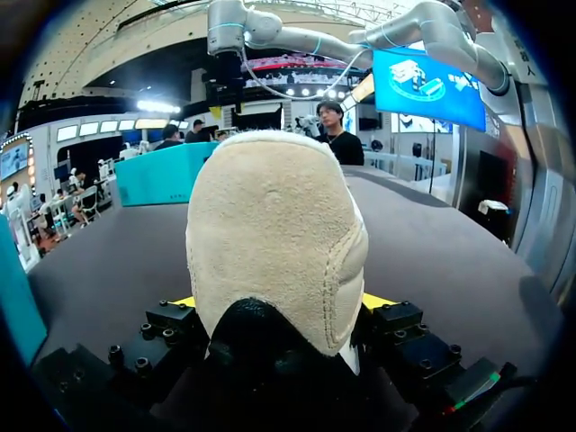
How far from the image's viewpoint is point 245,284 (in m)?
0.06

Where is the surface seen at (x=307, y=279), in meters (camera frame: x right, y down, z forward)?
(0.007, 0.020, 0.062)

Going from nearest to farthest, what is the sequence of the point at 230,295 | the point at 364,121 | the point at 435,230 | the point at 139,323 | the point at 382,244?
the point at 230,295 → the point at 139,323 → the point at 382,244 → the point at 435,230 → the point at 364,121

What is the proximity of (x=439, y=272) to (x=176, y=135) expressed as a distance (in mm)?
2333

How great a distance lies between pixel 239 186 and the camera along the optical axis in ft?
0.21

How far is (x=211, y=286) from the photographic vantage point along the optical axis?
0.07m

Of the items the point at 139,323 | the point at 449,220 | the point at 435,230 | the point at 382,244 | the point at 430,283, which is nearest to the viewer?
the point at 139,323

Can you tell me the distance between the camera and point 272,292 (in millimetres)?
62

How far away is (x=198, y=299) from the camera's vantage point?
70mm

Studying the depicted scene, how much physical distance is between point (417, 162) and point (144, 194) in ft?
8.34

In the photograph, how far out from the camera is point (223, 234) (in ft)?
0.21

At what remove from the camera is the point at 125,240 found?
0.24 metres

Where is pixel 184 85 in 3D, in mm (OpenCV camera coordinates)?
(-3434, -4577, 4584)

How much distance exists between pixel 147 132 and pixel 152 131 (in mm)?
202

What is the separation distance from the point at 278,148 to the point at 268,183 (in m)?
0.01

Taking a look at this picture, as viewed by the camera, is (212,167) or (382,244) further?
(382,244)

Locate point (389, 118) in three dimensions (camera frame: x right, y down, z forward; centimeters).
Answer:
(278.6, -276.0, 405.3)

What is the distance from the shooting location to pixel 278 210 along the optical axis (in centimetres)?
6.4

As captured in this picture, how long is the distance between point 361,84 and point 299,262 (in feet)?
21.63

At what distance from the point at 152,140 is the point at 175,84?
2.05 meters

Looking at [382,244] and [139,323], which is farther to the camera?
[382,244]

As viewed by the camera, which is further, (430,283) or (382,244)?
(382,244)

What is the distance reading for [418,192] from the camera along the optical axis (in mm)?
452
